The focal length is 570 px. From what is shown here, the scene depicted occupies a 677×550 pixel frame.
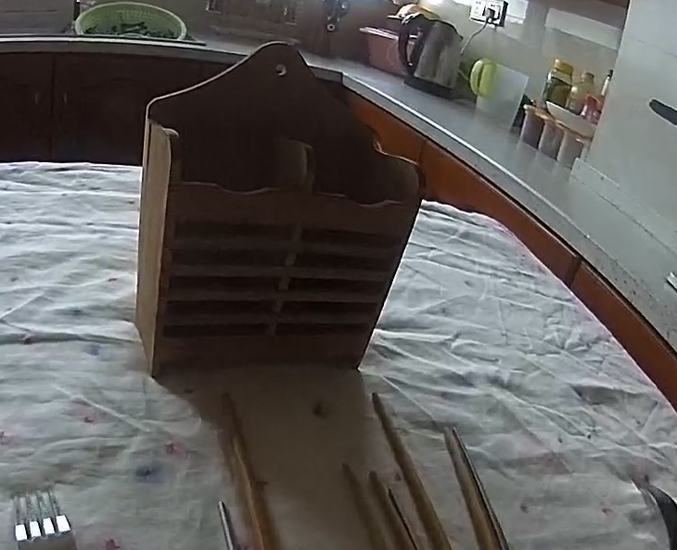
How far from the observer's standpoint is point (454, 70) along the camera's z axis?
1600mm

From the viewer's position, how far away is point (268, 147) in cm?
33.2

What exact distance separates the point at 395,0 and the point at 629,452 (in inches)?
77.89

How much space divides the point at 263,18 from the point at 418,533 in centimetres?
171.3

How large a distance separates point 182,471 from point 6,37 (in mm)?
1348

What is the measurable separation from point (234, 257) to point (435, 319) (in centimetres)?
22.6

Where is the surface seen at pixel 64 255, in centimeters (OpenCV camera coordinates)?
(-20.1, -2.0, 39.4)

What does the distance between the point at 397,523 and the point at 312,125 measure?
229 mm

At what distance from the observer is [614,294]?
677 millimetres

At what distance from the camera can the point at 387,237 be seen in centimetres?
33.5

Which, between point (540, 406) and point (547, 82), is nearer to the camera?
point (540, 406)

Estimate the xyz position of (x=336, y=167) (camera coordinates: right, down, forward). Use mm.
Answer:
(1, -67, 359)

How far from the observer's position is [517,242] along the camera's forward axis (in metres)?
0.734

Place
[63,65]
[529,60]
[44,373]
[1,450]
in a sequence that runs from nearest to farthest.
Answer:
[1,450], [44,373], [63,65], [529,60]

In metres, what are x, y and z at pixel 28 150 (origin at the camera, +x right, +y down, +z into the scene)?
(-0.739, -0.346, 1.268)

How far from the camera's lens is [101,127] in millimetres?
1313

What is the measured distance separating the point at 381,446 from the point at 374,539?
2.66 inches

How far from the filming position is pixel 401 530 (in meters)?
0.266

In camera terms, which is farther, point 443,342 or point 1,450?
point 443,342

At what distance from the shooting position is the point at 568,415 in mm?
416

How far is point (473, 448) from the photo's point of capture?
34.4cm

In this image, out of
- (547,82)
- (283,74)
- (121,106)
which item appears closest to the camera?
(283,74)

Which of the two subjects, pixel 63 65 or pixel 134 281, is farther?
pixel 63 65
